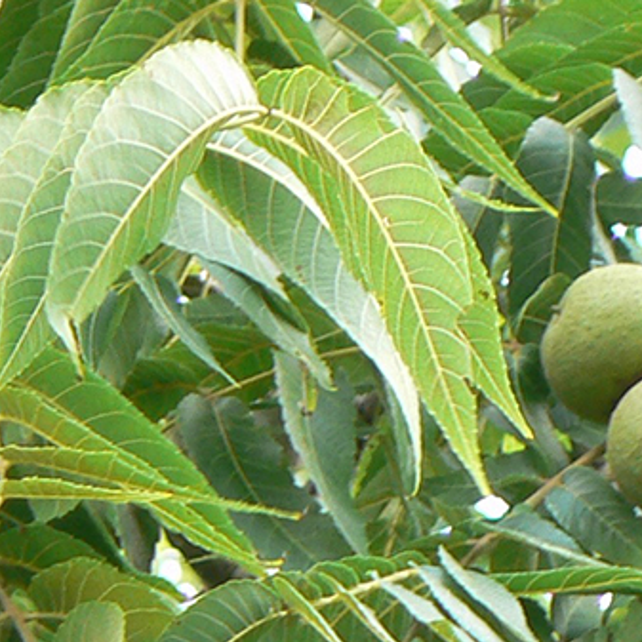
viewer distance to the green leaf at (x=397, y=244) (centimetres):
72.3
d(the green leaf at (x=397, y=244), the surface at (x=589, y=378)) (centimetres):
31.1
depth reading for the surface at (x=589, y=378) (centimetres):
101.9
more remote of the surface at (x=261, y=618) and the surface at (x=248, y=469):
surface at (x=248, y=469)
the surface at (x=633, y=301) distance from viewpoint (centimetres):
100.8
